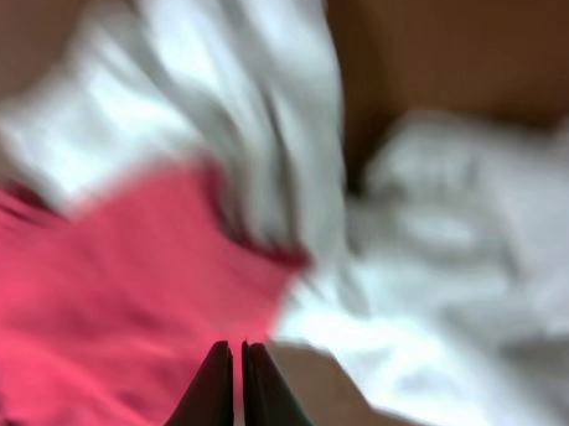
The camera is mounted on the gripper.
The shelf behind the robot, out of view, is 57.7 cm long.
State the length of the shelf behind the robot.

57.7 cm

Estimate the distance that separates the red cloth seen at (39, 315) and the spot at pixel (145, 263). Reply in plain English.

Estimated: 0.072m.

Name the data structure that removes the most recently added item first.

A stack

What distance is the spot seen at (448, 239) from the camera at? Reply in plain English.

Roughly 0.166m.

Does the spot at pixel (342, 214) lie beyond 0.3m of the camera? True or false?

False.

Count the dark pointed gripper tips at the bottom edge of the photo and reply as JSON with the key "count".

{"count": 2}

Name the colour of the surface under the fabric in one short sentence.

The surface is brown.

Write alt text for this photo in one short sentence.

A blurry close-up shows crumpled red and white fabric beneath a gripper.

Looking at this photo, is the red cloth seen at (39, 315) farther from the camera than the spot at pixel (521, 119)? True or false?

True.

